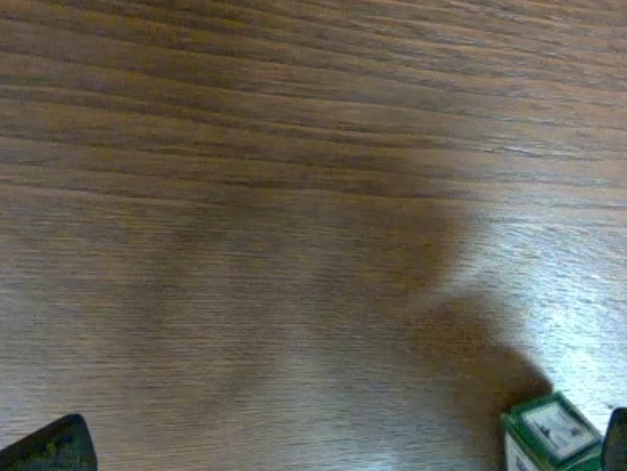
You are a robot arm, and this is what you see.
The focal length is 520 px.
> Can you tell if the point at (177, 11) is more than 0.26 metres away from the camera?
no
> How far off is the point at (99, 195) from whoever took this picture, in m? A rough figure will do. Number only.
0.14
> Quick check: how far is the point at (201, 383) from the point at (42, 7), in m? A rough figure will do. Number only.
0.11
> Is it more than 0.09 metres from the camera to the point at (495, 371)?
yes
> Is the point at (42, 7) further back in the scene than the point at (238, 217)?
no
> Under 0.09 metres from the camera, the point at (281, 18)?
no
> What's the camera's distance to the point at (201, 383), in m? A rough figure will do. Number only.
0.17
